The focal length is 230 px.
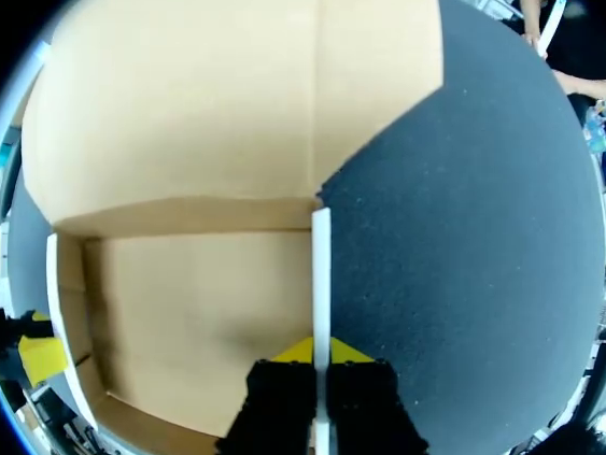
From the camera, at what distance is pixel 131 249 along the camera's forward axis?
4.46 inches

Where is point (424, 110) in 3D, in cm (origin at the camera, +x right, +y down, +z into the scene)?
(7.6, -7.9, 11.7)

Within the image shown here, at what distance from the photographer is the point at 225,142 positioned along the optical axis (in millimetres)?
118

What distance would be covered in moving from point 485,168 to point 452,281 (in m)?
0.08

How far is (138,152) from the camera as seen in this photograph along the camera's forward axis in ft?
0.40

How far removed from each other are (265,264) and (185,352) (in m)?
0.07

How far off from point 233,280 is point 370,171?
0.09 m

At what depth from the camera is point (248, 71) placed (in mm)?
126

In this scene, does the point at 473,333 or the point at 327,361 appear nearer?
the point at 327,361

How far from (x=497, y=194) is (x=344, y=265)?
0.12 metres

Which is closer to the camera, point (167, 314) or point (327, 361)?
point (327, 361)

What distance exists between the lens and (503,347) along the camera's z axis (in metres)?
0.09

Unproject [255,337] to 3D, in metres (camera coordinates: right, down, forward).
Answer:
(-0.025, 0.055, 0.104)

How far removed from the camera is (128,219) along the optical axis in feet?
0.38

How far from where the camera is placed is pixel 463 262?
0.338 feet

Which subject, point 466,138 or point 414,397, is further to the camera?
point 466,138

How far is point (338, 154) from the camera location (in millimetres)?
115

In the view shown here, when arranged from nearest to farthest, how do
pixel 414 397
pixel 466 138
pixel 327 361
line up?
1. pixel 327 361
2. pixel 414 397
3. pixel 466 138

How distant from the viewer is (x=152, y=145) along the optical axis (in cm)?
12.3

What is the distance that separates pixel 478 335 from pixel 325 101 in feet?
0.56

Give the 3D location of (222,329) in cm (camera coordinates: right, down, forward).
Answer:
(-4.4, 5.3, 10.5)

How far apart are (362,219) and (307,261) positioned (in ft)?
0.11

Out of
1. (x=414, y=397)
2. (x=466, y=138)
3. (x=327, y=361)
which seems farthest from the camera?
(x=466, y=138)
